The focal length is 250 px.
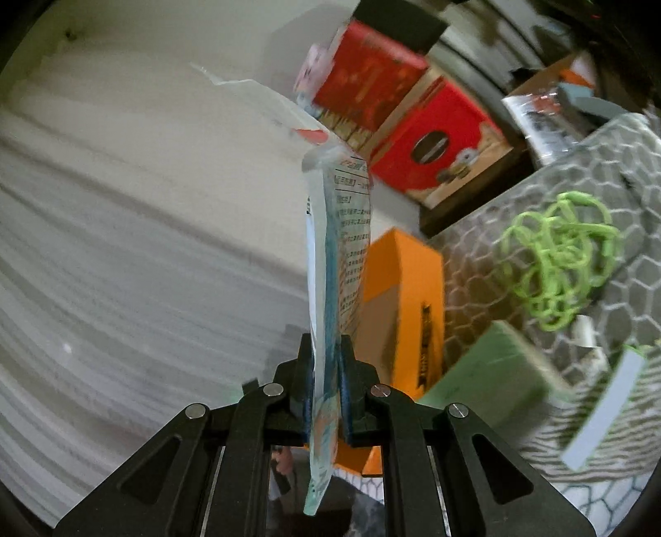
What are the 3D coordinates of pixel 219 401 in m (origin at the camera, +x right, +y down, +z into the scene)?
(-0.252, 0.306, 0.519)

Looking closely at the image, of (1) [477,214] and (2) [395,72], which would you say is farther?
(2) [395,72]

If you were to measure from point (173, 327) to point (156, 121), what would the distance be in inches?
22.06

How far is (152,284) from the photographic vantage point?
1.639ft

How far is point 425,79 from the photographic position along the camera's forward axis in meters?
0.444

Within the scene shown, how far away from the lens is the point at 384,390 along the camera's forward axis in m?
0.074

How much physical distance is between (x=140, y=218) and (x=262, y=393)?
0.583 m

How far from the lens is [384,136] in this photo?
598 millimetres

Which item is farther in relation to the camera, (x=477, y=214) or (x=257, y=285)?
(x=257, y=285)

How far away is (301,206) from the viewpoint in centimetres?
58.5

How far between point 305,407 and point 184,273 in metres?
0.559

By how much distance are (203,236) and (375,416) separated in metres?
0.515

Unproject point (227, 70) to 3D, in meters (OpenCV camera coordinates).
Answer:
(-0.375, -0.786, 0.691)

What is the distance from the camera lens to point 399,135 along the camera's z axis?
0.522m

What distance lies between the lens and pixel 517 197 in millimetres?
238

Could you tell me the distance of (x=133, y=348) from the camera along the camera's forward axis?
464 millimetres

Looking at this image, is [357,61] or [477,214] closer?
[477,214]

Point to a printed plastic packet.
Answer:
[339,231]
